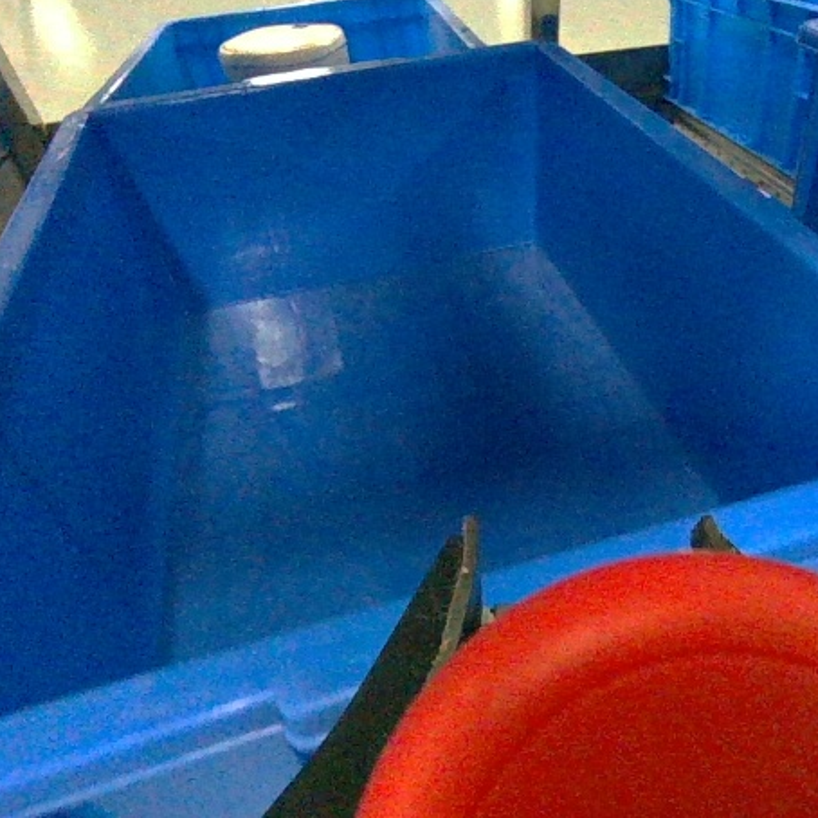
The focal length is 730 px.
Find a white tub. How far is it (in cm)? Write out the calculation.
Location: (280, 45)
Edges: (220, 58), (347, 39)
Size in pixels = √((347 - 220)² + (58 - 39)²) = 128 px
Actual size ≈ 14.1 cm
Depth = focal length × actual size / size in pixels = 730 × 14.1 / 128 = 80.4 cm
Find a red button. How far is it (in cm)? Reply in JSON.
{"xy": [701, 701], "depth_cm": 6.6}
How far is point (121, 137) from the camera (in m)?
0.508
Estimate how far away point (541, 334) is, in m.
0.547
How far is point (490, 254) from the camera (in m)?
0.633
